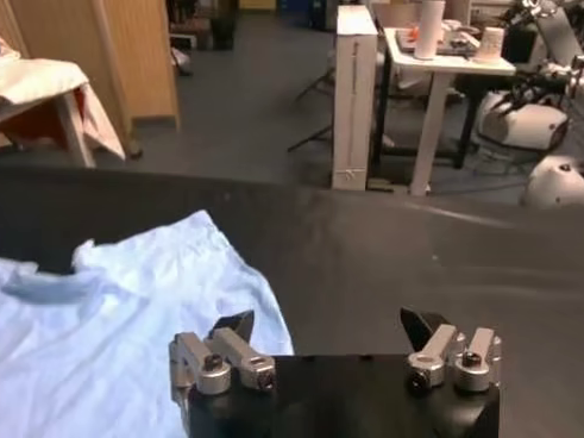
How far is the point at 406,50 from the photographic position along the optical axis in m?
1.249

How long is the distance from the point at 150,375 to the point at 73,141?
1118mm

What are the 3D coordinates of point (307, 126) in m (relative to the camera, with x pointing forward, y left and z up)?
(2.845, -0.116, 0.666)

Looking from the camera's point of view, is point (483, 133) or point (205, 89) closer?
point (483, 133)

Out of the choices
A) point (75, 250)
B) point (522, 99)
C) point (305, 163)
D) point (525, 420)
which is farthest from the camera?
point (305, 163)

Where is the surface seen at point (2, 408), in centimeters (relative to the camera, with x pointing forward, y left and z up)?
(30.6, 22.1, -14.6)

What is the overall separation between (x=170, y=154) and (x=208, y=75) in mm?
1733

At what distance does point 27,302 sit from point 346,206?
14.74 inches

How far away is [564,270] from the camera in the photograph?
42.7 cm

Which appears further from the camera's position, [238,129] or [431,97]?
[238,129]

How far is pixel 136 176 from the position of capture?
1.965 feet

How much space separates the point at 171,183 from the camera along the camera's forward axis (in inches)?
22.93

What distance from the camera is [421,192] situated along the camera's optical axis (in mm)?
1502

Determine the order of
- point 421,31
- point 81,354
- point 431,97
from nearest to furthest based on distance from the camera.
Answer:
1. point 81,354
2. point 421,31
3. point 431,97

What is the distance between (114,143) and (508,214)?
1.194m

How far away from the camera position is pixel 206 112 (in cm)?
308.4

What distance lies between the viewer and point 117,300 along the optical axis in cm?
39.4

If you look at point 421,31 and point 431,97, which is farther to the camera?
point 431,97

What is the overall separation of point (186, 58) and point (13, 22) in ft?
7.287

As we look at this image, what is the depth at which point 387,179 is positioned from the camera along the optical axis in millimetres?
2183

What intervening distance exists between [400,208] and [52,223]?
1.476 feet

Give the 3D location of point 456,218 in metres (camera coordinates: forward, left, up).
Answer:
(0.508, -0.218, 0.001)

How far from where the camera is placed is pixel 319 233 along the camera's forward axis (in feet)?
1.589
